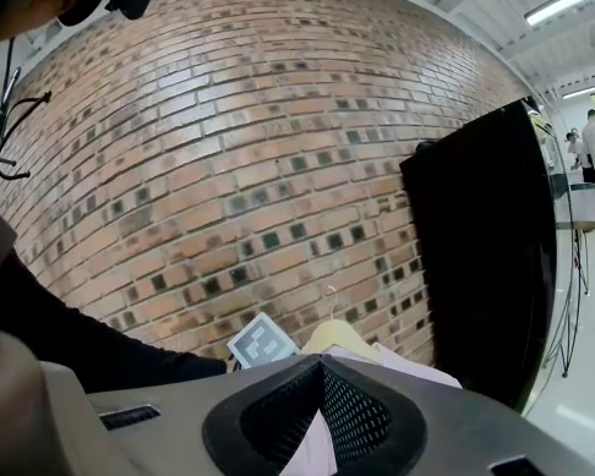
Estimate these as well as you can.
> Say the depth of the spot at <314, 228>. Round it.
Roughly 21 in.
> Say the depth of the spot at <285, 244>. Round it.
Roughly 20 in.
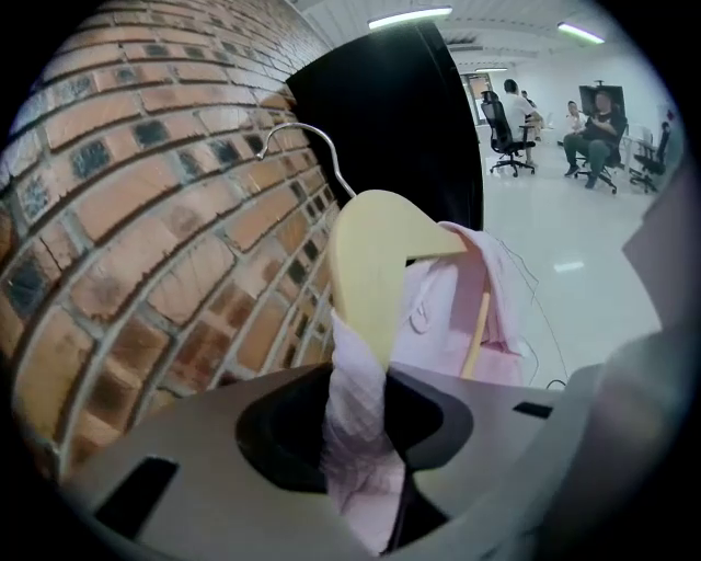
> Say the depth of the spot at <272, 199>. Round it.
Roughly 10 in.
> Say the depth of the spot at <230, 181>. Round it.
Roughly 7 in.
